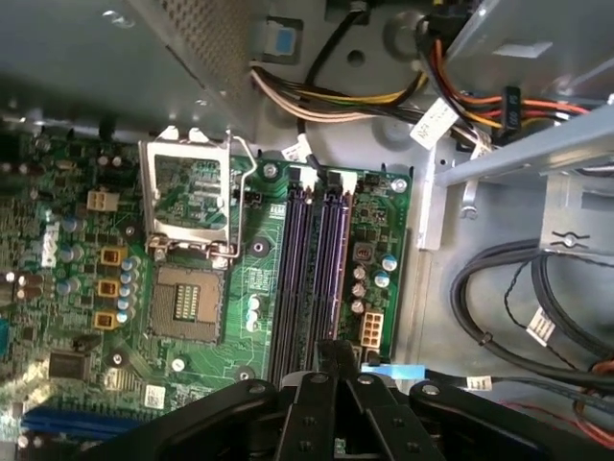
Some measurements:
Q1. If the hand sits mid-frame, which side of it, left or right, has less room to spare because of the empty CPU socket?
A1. Left.

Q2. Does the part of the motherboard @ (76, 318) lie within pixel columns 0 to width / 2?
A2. Yes.

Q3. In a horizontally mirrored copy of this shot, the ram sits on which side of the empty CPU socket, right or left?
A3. Left.

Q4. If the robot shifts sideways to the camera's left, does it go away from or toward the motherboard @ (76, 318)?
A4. Toward.

